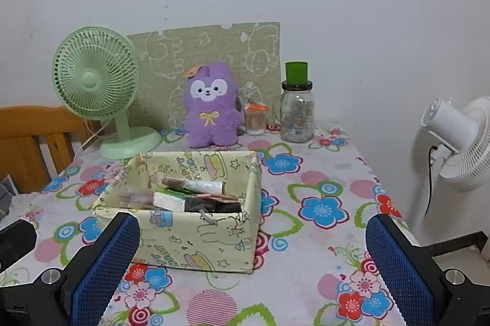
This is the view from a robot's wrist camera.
1. Would you say the purple plush toy is narrower than 2.4 inches?
[A] Yes
[B] No
[B] No
2. What horizontal direction, left or right, takes the purple plush toy to the white fan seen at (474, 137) in this picture?
[A] left
[B] right
[B] right
3. Given the pale yellow cartoon-print fabric basket seen at (175, 239), is the white fan left or right of it in the image?
[A] left
[B] right
[B] right
